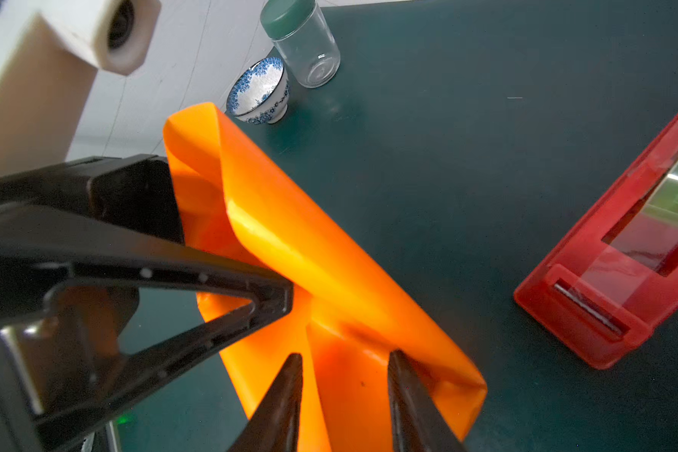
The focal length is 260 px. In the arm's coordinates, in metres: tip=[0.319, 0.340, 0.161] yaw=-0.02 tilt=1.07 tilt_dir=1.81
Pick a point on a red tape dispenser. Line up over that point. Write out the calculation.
Red tape dispenser: at (615, 278)
Going straight down, the gripper lands at: (417, 376)
Offset right in the image ~ 0.119 m
Offset up in the image ~ 0.037 m
Image right, in the arm's axes = (cos(yaw), sin(yaw)) = (cos(-0.02), sin(-0.02)) = (1.000, -0.020)
Image up, in the arm's axes = (-sin(yaw), cos(yaw)) = (0.020, 1.000)
Move = offset right * image right + offset up * image up = 0.119 * (1.000, -0.020) + 0.037 * (0.020, 1.000) = (0.120, 0.035) m
New position = tip + move = (0.319, 0.340) + (0.120, 0.035) = (0.439, 0.375) m
Length of the move = sqrt(0.120**2 + 0.035**2) = 0.125 m
Lined up before the move (within 0.02 m)? 0.125 >= 0.02, so no
